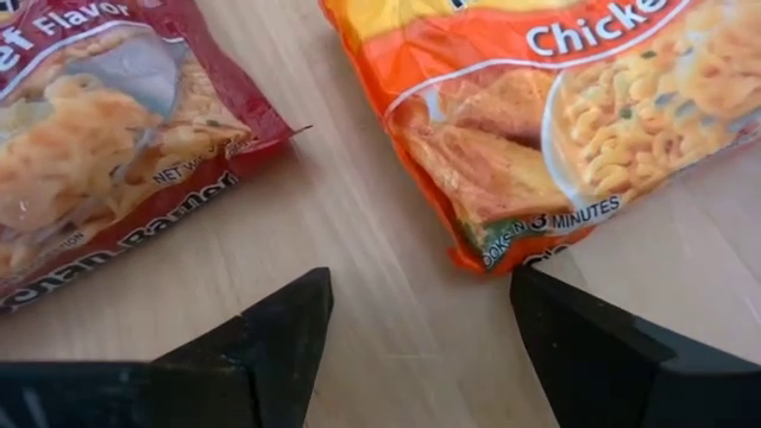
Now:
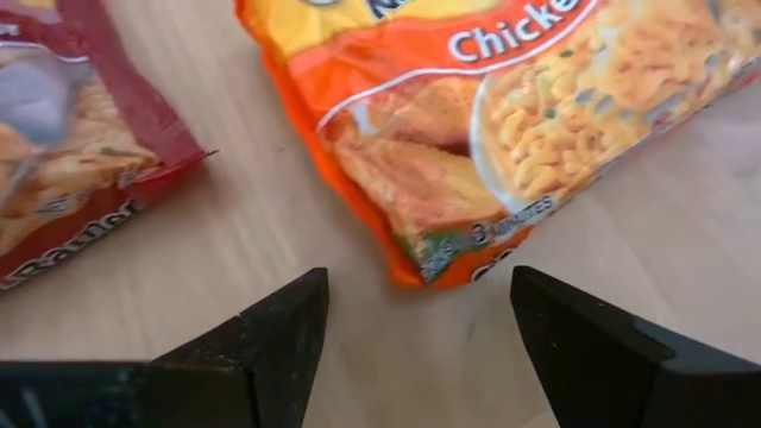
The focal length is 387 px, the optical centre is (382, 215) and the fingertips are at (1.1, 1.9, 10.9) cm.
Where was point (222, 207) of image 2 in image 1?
[310, 184]
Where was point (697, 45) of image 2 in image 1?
out of view
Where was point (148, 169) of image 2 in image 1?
[247, 142]
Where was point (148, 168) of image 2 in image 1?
[247, 141]
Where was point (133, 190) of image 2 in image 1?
[233, 163]
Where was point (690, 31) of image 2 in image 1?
out of view
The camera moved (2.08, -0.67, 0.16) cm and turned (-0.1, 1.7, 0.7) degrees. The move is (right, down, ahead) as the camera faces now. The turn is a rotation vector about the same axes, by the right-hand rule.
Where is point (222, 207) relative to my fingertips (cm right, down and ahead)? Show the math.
In image 1: (310, 184)
Lens distortion: small
With the camera's turn undone = (310, 184) rotated by (0.1, -1.7, -0.7) degrees = (298, 184)
Shift in x = 298 - 222 = 76 px
Pixels from centre = 298 - 382 = -84 px
Depth = (focal length * move right - pixels from centre * move ahead) / shift = (387 * 2.08 - (-84) * 0.16) / 76 = (804.96 - (-13.44)) / 76 = 818.4 / 76 = 10.8 cm
Right of the camera = (x - centre x) * depth / focal length = (222 - 382) * 10.8 / 387 = -4.5 cm
Down from the camera = (y - centre y) * depth / focal length = (207 - 215) * 10.8 / 387 = -0.2 cm
From the fingertips = (right, down, depth) - fingertips = (-4.5, -0.2, 10.8) - (1.1, 1.9, 10.9) = (-5.6, -2.1, -0.1) cm
Would the fingertips close on that exact spot? no
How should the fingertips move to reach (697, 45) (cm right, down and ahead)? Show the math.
In image 1: out of view, so can't triangulate
Depth ≈ 9.7 cm
Right of the camera = (x - centre x) * depth / focal length = (697 - 382) * 9.7 / 387 = 7.9 cm
Down from the camera = (y - centre y) * depth / focal length = (45 - 215) * 9.7 / 387 = -4.3 cm
From the fingertips = (right, down, depth) - fingertips = (7.9, -4.3, 9.7) - (1.1, 1.9, 10.9) = (6.8, -6.2, -1.2) cm
Would the fingertips close on that exact spot? no
